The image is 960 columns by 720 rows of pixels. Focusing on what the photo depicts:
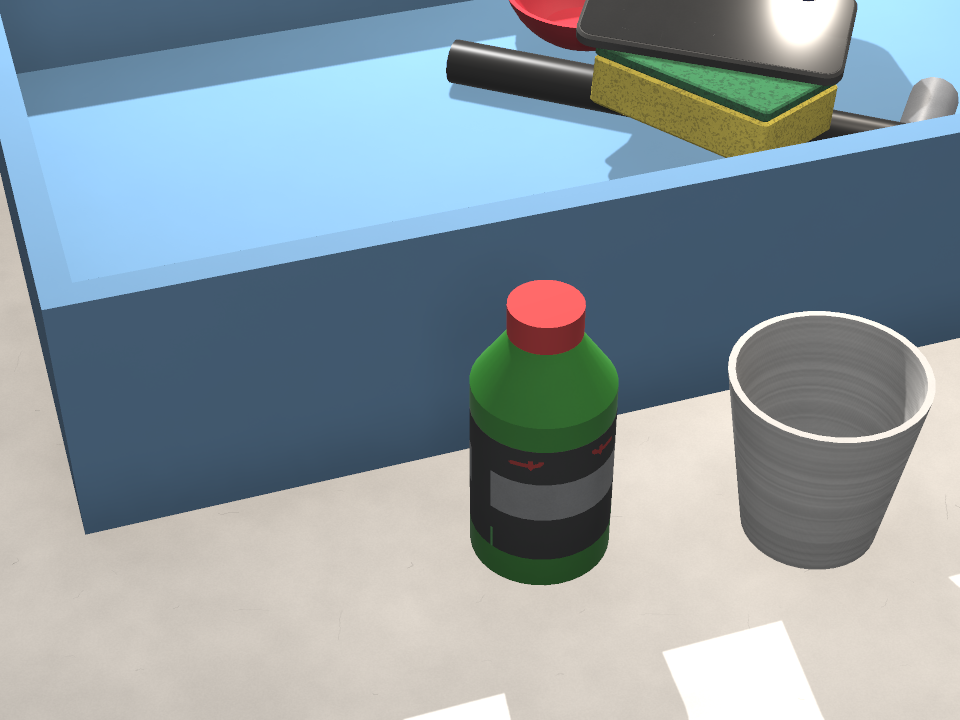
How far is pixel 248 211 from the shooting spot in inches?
37.14

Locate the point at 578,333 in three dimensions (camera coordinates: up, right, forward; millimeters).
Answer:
(10, 37, 684)

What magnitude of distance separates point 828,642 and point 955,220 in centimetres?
21.5

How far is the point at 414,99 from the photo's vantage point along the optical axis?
102.9 cm

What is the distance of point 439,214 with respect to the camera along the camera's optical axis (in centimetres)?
73.7

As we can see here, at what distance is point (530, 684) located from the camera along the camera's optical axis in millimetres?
702

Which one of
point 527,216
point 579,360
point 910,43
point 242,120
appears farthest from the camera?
point 910,43

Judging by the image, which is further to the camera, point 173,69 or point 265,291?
point 173,69

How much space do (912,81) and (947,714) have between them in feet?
1.531

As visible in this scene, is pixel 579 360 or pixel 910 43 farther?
pixel 910 43

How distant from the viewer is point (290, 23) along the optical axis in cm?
108.8

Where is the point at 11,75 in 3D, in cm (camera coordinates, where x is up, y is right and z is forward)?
(12.9, -21.3, 82.2)

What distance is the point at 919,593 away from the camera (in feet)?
2.423

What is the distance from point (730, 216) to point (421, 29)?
375 millimetres

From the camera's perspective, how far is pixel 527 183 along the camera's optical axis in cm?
96.3

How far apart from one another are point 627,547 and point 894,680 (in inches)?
4.82

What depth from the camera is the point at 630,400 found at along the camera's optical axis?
0.821 metres

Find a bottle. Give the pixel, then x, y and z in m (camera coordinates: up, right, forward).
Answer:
(542,441), at (-0.031, 0.024, 0.692)
